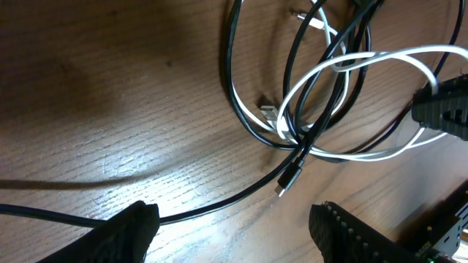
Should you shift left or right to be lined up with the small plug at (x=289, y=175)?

right

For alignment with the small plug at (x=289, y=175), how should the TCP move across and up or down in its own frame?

4.0 centimeters to the right / 3.3 centimeters down

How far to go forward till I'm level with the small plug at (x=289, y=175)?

7.2 centimeters

